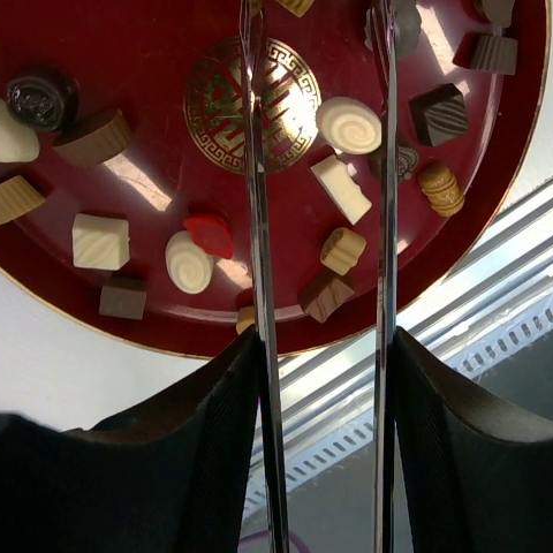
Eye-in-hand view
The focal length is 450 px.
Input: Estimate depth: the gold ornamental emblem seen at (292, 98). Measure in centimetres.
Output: 23.3 cm
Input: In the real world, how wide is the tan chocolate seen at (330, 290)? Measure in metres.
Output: 0.033 m
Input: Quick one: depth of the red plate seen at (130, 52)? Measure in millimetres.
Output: 207 mm
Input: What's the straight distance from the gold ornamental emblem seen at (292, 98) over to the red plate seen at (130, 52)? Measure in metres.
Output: 0.078 m
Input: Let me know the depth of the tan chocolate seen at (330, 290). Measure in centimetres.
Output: 28.6 cm
